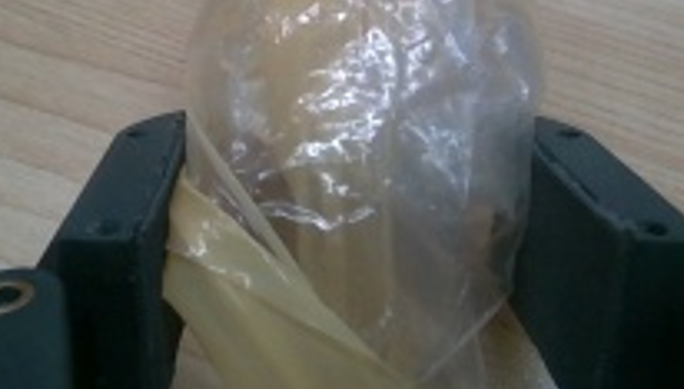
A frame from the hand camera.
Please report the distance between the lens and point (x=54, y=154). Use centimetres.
approx. 12.1 centimetres
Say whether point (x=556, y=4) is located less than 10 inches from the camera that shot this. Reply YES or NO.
YES
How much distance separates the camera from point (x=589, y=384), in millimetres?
approx. 78 millimetres
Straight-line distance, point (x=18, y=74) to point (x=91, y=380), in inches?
approx. 3.2 inches
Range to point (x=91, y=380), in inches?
approx. 2.7 inches
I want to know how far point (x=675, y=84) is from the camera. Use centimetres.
approx. 13.3 centimetres
